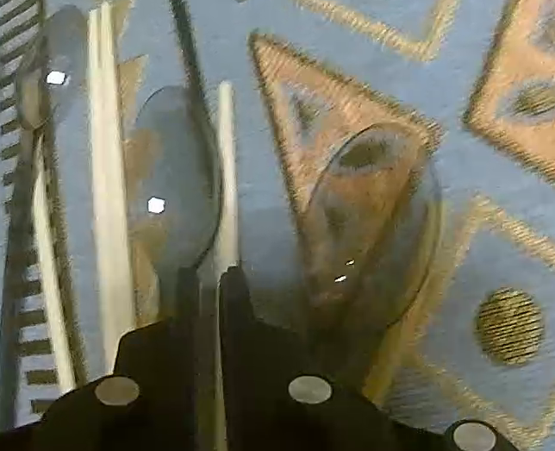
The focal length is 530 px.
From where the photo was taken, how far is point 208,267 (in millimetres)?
144

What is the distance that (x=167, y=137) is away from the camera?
153mm

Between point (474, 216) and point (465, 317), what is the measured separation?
0.078 feet

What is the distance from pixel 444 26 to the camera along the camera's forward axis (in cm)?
12.6

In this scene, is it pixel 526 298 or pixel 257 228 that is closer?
pixel 526 298

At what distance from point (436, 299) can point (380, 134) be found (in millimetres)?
43

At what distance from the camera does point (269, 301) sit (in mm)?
137

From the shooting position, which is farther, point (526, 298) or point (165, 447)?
point (526, 298)

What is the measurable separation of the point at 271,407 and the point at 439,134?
0.251 feet

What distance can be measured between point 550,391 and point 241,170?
0.323ft

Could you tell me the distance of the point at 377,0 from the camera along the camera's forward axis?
0.13 m

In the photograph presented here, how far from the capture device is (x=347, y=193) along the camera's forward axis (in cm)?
13.2

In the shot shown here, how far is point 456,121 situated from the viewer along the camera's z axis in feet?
0.40

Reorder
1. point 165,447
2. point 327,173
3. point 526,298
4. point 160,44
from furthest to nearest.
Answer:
1. point 160,44
2. point 327,173
3. point 526,298
4. point 165,447

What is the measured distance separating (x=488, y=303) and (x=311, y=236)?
0.05 metres

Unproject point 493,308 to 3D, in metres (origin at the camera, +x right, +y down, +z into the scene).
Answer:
(0.051, 0.020, 0.116)

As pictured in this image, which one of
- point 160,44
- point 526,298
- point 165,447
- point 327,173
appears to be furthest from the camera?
point 160,44

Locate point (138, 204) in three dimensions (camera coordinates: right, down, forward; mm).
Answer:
(-41, -6, 154)

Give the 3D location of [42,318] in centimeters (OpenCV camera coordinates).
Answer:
(-7.8, 3.3, 16.5)

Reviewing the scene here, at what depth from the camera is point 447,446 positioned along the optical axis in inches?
2.98

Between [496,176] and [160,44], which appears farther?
[160,44]

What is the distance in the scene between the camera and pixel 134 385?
0.08m

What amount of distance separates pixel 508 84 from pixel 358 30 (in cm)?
4.3
